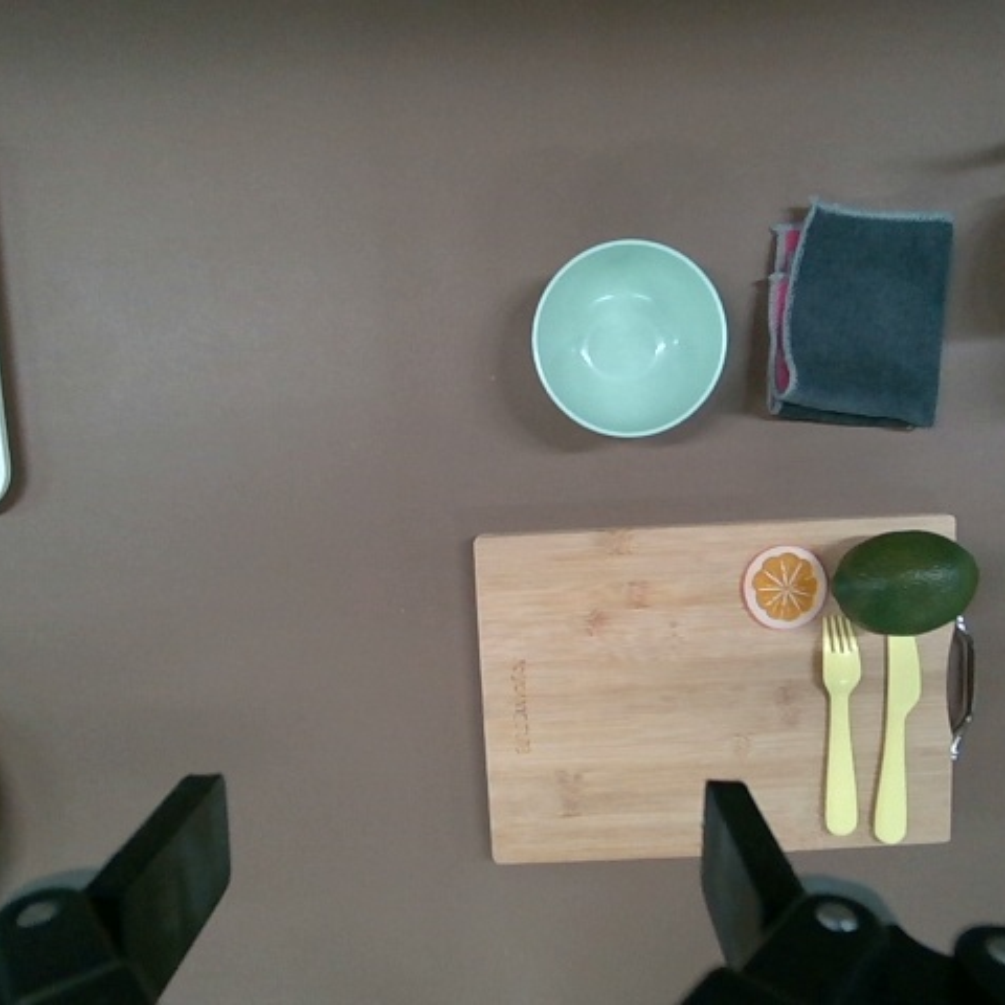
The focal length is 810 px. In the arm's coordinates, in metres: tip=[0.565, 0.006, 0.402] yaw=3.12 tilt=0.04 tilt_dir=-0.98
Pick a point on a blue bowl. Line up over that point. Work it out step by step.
Blue bowl: at (631, 319)
Going straight down, the gripper lands at: (518, 545)
Gap right in the image: about 0.076 m
Gap up in the image: about 0.151 m
Image right, in the arm's axes = (cos(yaw), sin(yaw)) = (cos(3.12), sin(3.12)) = (-1.000, 0.022)
Image up, in the arm's axes = (-sin(yaw), cos(yaw)) = (-0.022, -1.000)
Move = gap right * image right + gap up * image up = 0.076 * (-1.000, 0.022) + 0.151 * (-0.022, -1.000) = (-0.079, -0.149) m
New position = tip + move = (0.565, 0.006) + (-0.079, -0.149) = (0.486, -0.143) m
Length of the move = sqrt((-0.079)^2 + (-0.149)^2) = 0.169 m
Already lined up (within 0.02 m)? 0.169 >= 0.02, so no
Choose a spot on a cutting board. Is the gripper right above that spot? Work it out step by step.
Cutting board: at (635, 685)
Going straight down, the gripper lands at: (518, 545)
Gap right in the image: about 0.080 m
Gap up in the image: about -0.099 m
Image right, in the arm's axes = (cos(yaw), sin(yaw)) = (cos(3.12), sin(3.12)) = (-1.000, 0.022)
Image up, in the arm's axes = (-sin(yaw), cos(yaw)) = (-0.022, -1.000)
Move = gap right * image right + gap up * image up = 0.080 * (-1.000, 0.022) + (-0.099) * (-0.022, -1.000) = (-0.078, 0.101) m
New position = tip + move = (0.565, 0.006) + (-0.078, 0.101) = (0.487, 0.107) m
Length of the move = sqrt((-0.078)^2 + 0.101^2) = 0.128 m
Lined up (within 0.02 m)? 0.128 >= 0.02, so no
